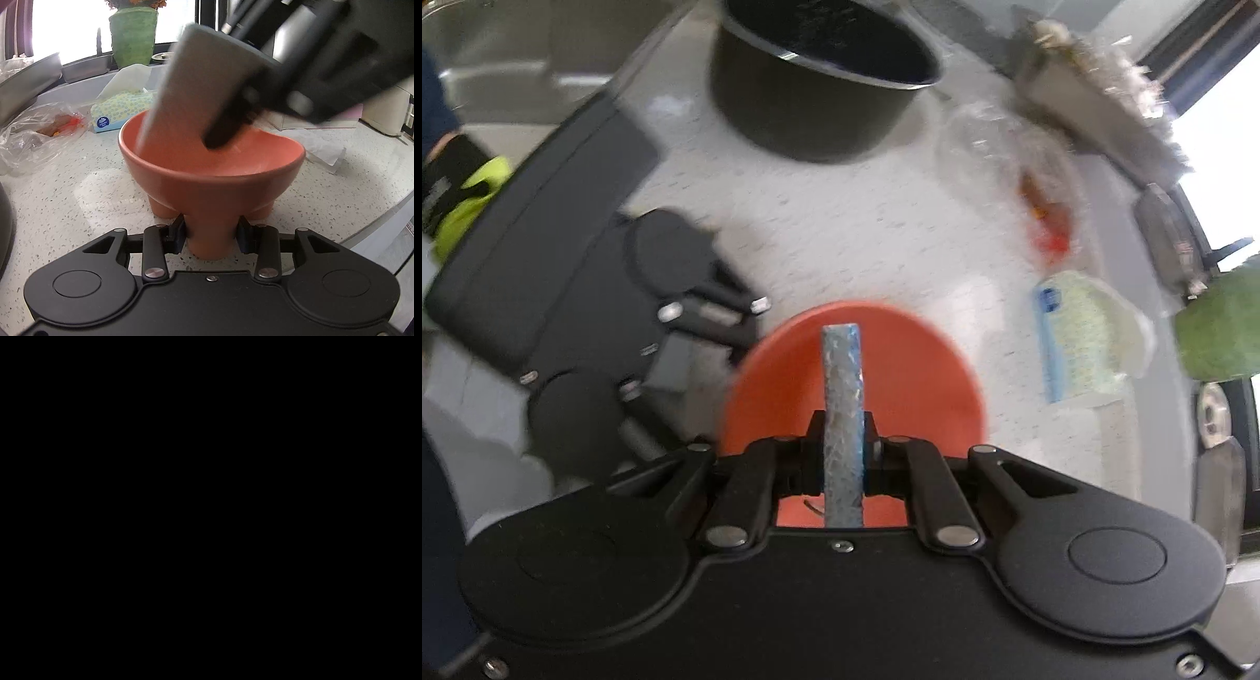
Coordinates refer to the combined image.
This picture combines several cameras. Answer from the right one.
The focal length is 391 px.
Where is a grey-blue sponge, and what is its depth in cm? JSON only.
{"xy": [842, 412], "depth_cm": 10.0}
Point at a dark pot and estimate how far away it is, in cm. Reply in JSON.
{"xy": [820, 79], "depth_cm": 22.4}
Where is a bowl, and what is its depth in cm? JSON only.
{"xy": [909, 377], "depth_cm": 21.6}
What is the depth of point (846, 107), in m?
0.254
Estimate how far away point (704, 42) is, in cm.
33.6
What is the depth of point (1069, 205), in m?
0.404
